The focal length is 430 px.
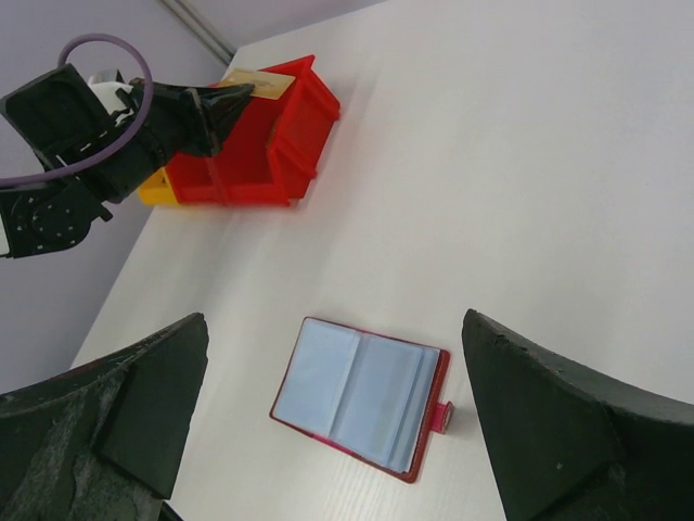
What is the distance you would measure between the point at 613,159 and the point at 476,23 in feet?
0.861

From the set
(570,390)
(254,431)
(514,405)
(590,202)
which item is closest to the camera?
(570,390)

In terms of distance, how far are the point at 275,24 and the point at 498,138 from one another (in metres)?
0.562

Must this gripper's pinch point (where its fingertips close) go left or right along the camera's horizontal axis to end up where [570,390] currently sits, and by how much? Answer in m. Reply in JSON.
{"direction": "right", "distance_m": 0.048}

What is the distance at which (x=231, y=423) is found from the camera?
44.1 cm

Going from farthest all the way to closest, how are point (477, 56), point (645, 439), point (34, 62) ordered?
1. point (34, 62)
2. point (477, 56)
3. point (645, 439)

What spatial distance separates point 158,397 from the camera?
0.107 metres

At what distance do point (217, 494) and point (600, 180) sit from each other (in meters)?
0.445

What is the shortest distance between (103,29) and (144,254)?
0.409m

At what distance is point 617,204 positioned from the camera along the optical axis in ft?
1.038

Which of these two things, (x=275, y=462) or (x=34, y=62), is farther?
(x=34, y=62)

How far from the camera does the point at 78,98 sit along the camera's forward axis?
1.196 feet

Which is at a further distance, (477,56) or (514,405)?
(477,56)

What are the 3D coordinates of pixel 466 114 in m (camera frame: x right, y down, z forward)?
(0.125, -0.155, 0.439)

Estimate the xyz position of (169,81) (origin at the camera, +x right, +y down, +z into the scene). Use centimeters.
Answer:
(-34.4, -35.4, 81.9)

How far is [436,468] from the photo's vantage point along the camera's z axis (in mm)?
311

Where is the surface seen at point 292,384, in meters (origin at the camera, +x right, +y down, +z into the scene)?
(-0.052, 0.116, 0.408)

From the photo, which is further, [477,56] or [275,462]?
[477,56]

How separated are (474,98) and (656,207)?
215 mm

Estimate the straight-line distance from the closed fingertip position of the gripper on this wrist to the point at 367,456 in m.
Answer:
0.229

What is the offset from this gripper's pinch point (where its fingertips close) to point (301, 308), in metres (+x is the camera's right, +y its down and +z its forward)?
(-0.044, 0.027, 0.304)

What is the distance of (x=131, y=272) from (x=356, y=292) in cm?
46.5

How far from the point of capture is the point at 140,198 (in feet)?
2.373

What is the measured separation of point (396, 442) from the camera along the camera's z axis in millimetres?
326

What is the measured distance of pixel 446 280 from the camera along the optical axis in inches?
14.59

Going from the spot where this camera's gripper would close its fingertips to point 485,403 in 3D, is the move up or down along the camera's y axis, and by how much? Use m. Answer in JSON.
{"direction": "down", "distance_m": 0.022}

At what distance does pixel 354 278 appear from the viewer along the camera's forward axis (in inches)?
16.94
